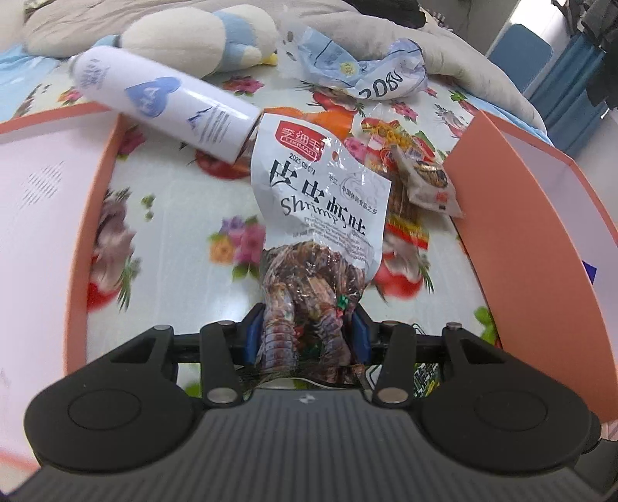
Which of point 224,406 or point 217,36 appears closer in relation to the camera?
point 224,406

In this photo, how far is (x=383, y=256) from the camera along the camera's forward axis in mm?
253

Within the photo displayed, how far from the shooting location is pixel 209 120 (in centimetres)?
21.6

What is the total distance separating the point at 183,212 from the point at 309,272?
14.6cm

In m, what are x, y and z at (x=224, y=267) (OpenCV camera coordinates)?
(-0.063, 0.018, 0.209)

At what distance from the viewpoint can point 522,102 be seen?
2.044ft

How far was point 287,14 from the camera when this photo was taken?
13.19 inches

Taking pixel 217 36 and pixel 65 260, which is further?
pixel 217 36

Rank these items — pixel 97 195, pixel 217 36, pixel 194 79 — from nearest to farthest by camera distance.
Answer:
pixel 97 195 < pixel 194 79 < pixel 217 36

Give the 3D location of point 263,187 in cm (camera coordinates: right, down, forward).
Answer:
(-2.3, -2.8, 14.7)

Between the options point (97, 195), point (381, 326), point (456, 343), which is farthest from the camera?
point (97, 195)

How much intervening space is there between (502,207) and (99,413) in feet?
1.027

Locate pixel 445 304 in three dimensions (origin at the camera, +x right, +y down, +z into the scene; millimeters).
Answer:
(127, 57, 243)

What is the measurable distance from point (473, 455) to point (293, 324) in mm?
95

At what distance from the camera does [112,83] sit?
186mm

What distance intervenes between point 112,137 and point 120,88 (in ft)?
0.152

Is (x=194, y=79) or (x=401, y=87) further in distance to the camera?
(x=401, y=87)

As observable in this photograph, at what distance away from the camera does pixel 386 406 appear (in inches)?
2.25

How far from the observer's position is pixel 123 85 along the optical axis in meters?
0.189

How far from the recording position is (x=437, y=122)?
17.19 inches

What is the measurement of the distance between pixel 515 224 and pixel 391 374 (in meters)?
0.235

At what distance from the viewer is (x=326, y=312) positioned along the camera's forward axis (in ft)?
0.403

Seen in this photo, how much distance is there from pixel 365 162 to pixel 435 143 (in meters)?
0.165
